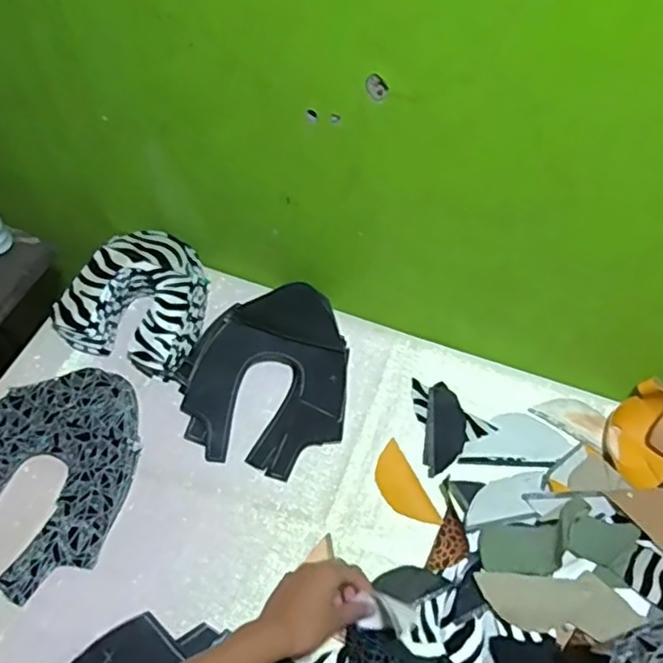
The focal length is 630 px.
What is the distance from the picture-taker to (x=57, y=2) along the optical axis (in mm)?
615

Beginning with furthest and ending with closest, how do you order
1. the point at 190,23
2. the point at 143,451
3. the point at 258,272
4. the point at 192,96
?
the point at 258,272, the point at 143,451, the point at 192,96, the point at 190,23

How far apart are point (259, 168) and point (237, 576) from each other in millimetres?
424

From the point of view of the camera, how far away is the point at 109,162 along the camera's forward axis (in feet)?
2.565

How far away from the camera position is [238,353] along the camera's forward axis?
760 millimetres

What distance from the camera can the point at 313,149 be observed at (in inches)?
24.67

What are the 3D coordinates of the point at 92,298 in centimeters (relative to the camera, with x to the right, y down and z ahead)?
(-28.9, -4.0, 76.8)

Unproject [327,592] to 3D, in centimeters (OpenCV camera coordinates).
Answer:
(-0.3, 23.1, 56.1)

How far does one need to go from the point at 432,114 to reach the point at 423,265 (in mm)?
199

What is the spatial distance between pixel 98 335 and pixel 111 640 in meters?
0.333

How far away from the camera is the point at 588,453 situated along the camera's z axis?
27.55 inches

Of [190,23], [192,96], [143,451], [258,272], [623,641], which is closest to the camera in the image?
[623,641]

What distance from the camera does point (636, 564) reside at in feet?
1.988

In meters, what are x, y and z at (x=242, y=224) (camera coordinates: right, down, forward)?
(-0.108, -0.130, 0.771)

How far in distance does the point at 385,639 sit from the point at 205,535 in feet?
0.688

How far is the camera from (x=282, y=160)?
652 millimetres

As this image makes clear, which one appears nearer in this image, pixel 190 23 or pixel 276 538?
pixel 190 23

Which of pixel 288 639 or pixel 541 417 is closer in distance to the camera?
pixel 288 639

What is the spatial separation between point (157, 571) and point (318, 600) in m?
0.188

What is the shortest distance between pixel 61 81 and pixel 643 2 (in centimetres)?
59.1

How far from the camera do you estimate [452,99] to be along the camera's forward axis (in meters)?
0.522

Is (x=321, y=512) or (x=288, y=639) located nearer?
(x=288, y=639)

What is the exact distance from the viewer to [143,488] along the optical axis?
68.6 centimetres
